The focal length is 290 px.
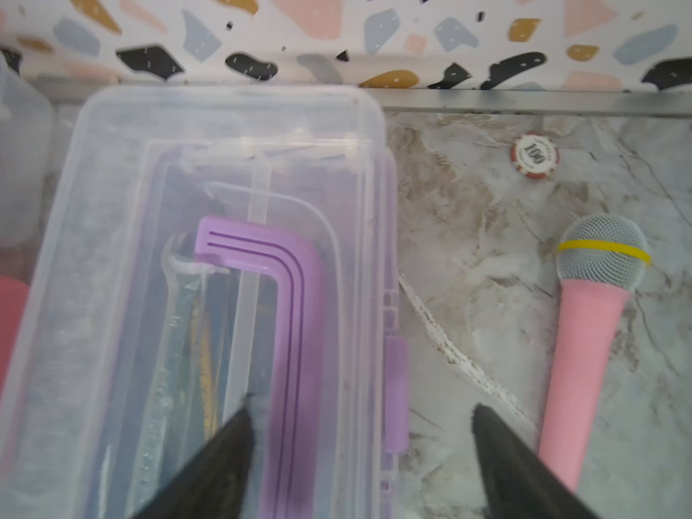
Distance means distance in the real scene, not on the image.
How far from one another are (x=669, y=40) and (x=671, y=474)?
315 millimetres

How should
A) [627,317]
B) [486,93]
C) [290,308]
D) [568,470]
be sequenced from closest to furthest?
[290,308] < [568,470] < [627,317] < [486,93]

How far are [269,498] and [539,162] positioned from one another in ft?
0.932

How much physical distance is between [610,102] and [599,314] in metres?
0.207

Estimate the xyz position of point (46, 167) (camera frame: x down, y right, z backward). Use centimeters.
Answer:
(-7.9, -27.5, -28.7)

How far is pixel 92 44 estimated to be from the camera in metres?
0.289

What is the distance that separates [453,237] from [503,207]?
0.050 metres

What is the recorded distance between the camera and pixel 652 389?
199 millimetres

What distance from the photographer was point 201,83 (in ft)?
1.028

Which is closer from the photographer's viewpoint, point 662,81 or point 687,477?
point 687,477

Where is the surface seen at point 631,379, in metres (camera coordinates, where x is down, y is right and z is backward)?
(0.083, 0.212, -0.202)

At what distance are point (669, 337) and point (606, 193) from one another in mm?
115

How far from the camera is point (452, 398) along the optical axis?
211 mm

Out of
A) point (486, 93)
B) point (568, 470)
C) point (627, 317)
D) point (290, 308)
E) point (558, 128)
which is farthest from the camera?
point (486, 93)

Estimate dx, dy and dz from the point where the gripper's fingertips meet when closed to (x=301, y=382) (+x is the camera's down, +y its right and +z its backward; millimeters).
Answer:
(-9, -23, -11)

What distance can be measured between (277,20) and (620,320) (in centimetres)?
35.8

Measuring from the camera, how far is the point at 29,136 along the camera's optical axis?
296mm

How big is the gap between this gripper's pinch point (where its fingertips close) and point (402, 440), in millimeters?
51

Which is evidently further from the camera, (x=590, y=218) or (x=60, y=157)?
(x=60, y=157)

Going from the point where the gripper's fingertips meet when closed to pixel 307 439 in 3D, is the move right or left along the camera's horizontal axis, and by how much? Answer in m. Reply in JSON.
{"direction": "left", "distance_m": 0.020}

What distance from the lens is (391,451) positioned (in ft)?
0.431

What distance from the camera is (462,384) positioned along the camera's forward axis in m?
0.213

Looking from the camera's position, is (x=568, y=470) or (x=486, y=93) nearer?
(x=568, y=470)

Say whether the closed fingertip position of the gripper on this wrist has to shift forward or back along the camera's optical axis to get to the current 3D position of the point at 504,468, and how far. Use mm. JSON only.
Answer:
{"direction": "back", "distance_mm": 22}

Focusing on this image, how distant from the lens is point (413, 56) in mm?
266

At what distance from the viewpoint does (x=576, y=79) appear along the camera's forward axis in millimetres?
265

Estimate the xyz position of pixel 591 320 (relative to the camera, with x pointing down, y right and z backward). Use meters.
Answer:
(0.038, 0.163, -0.182)
